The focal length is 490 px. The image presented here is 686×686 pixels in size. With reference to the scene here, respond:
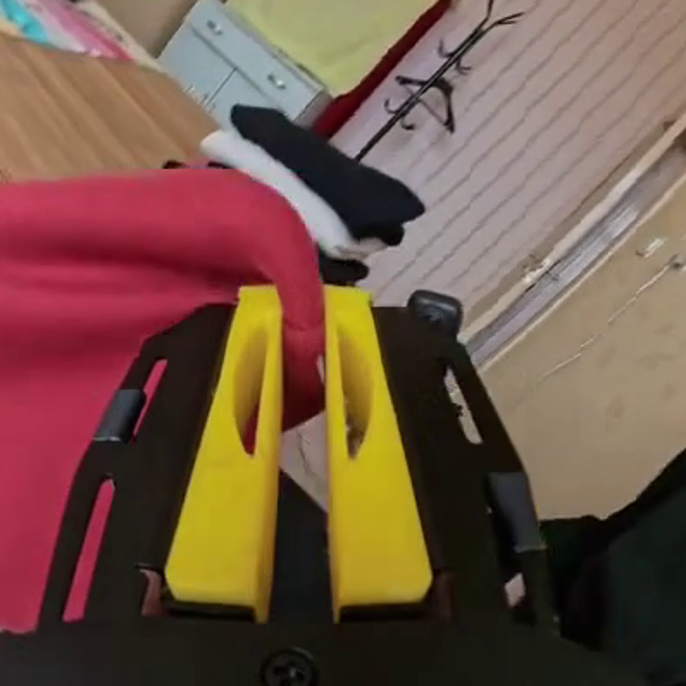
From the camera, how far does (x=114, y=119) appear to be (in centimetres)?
95.9

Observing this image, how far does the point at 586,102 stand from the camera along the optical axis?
2.499 metres

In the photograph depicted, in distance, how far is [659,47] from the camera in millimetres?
2299

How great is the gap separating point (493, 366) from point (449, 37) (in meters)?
1.951

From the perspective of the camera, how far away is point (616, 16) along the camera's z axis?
7.513ft

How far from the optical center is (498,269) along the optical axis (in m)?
2.885

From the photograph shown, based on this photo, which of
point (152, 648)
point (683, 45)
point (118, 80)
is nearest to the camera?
point (152, 648)

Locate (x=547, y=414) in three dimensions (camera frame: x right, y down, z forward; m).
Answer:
(0.617, 0.223, 1.407)

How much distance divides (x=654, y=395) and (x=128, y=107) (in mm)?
1481

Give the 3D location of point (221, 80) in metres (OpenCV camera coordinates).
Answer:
(-0.650, -1.415, 2.336)

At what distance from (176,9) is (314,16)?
0.783m

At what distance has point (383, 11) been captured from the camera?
2219 mm

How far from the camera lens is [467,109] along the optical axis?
2619 millimetres

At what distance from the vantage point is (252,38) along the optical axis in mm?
2241

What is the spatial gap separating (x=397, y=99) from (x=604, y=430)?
2183 millimetres

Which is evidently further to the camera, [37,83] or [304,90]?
[304,90]

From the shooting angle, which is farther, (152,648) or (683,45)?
(683,45)

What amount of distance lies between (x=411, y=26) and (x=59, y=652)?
2804mm

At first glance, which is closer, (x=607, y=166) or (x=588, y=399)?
(x=588, y=399)

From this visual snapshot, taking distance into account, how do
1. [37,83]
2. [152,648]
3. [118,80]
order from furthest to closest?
[118,80]
[37,83]
[152,648]

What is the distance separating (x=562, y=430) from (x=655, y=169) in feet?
4.855

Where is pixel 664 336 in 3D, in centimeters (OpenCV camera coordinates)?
(88.6, 0.1, 118.5)

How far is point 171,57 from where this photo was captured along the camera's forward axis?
2.327 metres
